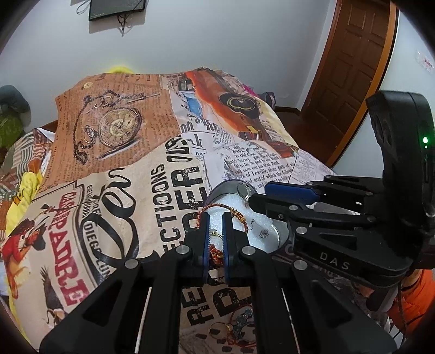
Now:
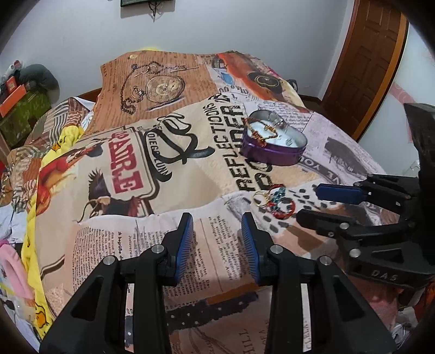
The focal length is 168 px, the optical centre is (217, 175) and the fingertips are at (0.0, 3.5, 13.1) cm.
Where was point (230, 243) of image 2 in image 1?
out of view
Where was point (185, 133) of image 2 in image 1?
[128, 217]
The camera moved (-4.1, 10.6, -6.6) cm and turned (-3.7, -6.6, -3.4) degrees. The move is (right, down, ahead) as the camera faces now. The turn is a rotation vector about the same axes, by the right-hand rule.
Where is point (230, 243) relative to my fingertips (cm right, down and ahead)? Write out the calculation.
Match in image 1: out of view, so can't triangulate
Depth ≈ 13.8 cm
Right of the camera ≈ 1.1 cm
Down from the camera ≈ 5.9 cm
From the fingertips = (right, down, depth) − fingertips = (1.1, 5.9, 13.8) − (0.0, 3.5, 13.1) = (1.1, 2.4, 0.7) cm
Is that point where the fingertips would close? no
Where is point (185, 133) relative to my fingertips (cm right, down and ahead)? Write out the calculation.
Match in image 1: (128, 217)
Lens distortion: too large to triangulate
Depth ≈ 27.2 cm
Right of the camera ≈ -5.5 cm
Down from the camera ≈ -7.0 cm
From the fingertips = (right, down, depth) − fingertips = (-5.5, -7.0, 27.2) − (0.0, 3.5, 13.1) = (-5.5, -10.5, 14.1) cm
Is that point where the fingertips would close? no
